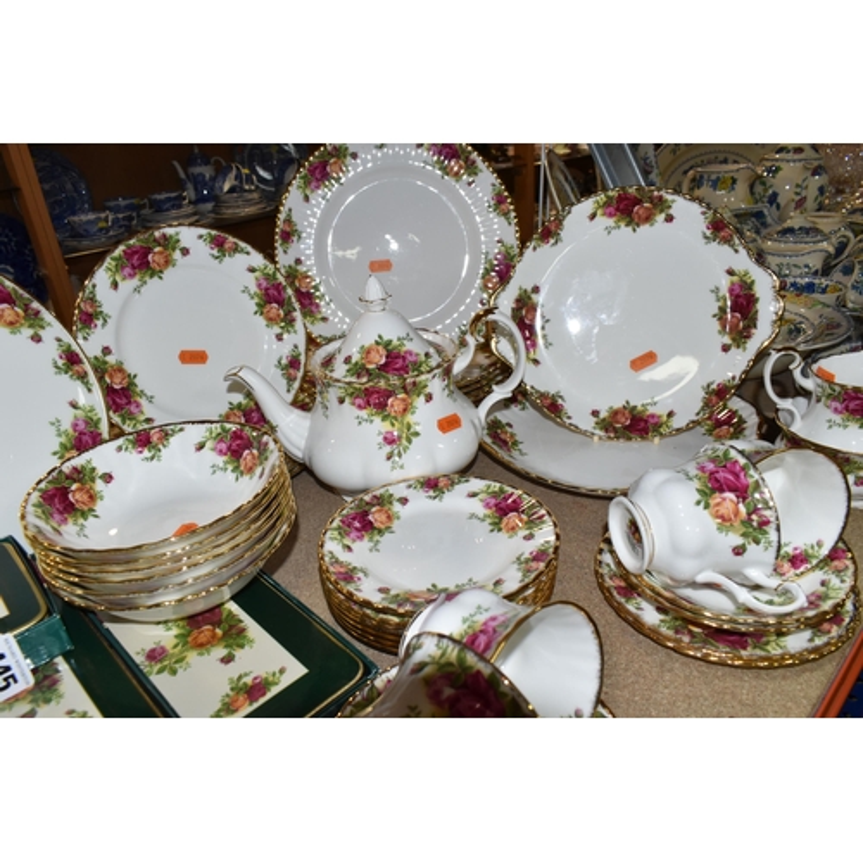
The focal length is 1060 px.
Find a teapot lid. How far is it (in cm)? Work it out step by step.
Position in the image: (380, 340)
Edge pixels: (327, 352), (430, 342)
Size in pixels = √((430 − 327)² + (352 − 342)²) = 103 px
Real size ≈ 8.7 cm
Distance = focal length × real size / size in pixels = 1060 × 8.7 / 103 = 89.5 cm
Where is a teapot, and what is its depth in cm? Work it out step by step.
Position in the image: (384, 401)
Edge pixels: (277, 428), (522, 366)
Size in pixels = √((522 − 277)² + (428 − 366)²) = 253 px
Real size ≈ 21.2 cm
Distance = focal length × real size / size in pixels = 1060 × 21.2 / 253 = 88.8 cm
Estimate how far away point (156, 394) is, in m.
0.990
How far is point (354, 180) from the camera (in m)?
1.102
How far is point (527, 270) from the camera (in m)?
1.017
